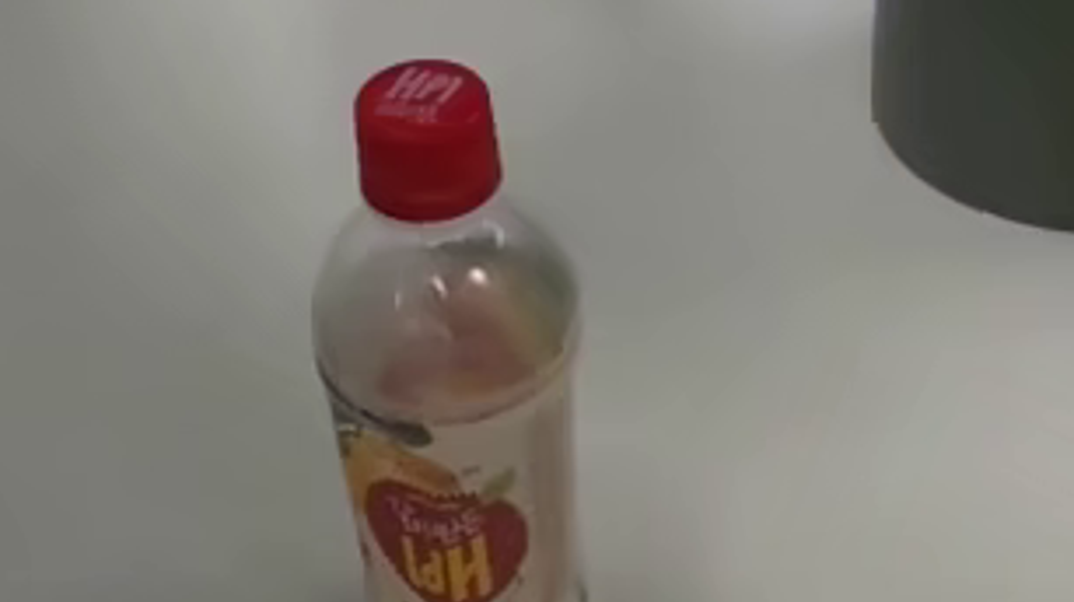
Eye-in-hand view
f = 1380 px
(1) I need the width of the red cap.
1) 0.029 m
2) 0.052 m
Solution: 1
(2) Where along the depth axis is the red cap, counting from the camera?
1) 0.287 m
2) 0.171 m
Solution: 1
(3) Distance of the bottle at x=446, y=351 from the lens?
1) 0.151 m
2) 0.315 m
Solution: 2
